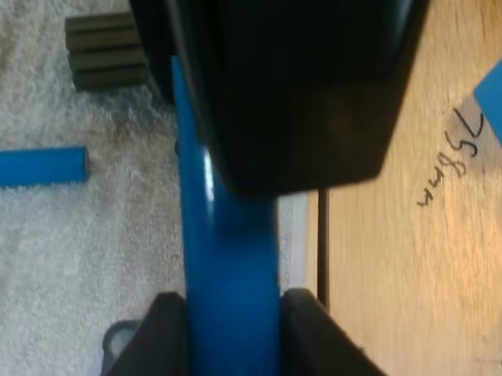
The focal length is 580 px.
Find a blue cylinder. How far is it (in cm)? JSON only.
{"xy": [10, 168], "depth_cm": 29.8}
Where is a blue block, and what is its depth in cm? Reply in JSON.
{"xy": [488, 94], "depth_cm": 32.6}
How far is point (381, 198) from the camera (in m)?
0.31
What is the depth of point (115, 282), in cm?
29.0
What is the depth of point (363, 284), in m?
0.29
